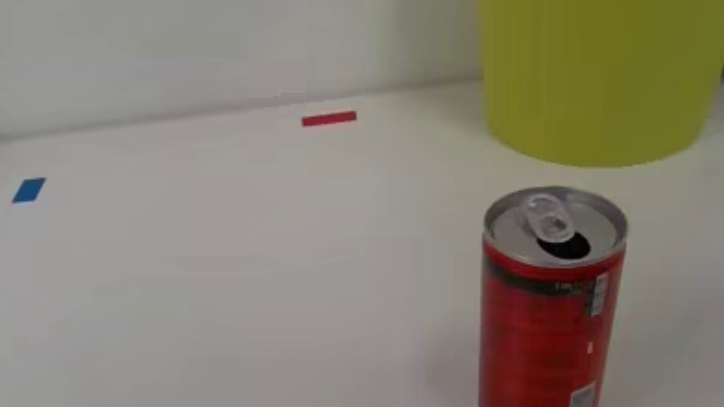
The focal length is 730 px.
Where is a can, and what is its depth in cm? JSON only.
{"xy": [555, 320], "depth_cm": 26.6}
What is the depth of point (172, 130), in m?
0.62
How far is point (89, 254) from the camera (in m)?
0.48
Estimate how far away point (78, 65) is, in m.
0.60
